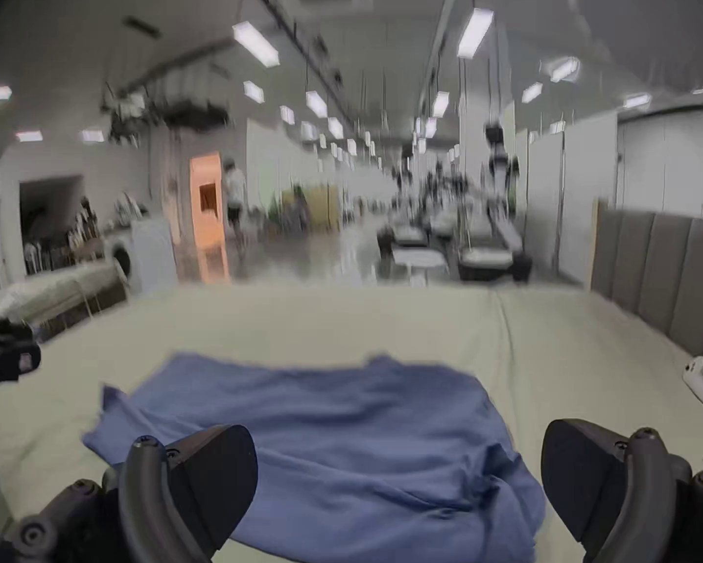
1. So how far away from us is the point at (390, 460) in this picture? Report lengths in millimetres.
~285 mm
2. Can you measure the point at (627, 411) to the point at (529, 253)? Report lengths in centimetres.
~403.8 cm
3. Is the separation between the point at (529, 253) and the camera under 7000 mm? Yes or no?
yes
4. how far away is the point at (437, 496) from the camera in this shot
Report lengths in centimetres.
~21.8 cm
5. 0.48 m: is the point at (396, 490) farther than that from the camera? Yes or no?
no
